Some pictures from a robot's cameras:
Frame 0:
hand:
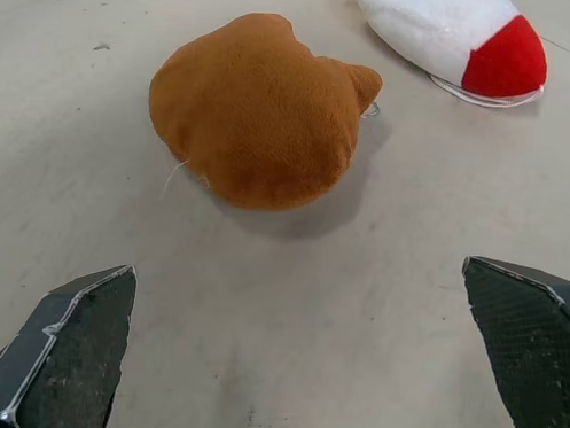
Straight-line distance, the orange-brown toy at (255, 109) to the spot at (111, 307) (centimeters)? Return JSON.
{"value_cm": 9.5}
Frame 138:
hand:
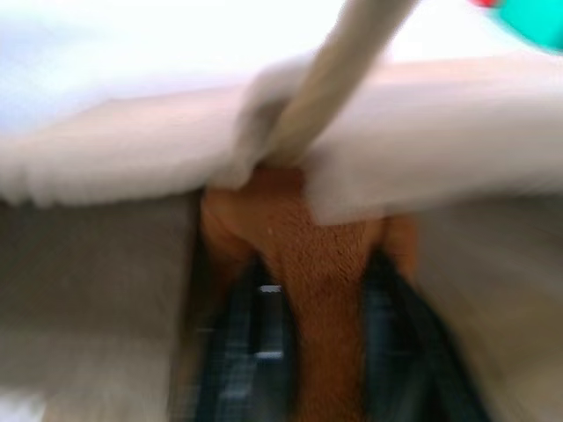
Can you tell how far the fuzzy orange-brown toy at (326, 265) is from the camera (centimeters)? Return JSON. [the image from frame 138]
{"value_cm": 8.4}
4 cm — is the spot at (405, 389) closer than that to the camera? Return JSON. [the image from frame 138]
{"value": false}
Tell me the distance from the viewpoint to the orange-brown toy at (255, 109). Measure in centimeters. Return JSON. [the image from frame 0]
{"value_cm": 16.0}
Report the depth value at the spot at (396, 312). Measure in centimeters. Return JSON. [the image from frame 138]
{"value_cm": 7.4}
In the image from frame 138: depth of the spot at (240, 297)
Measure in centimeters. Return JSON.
{"value_cm": 7.5}
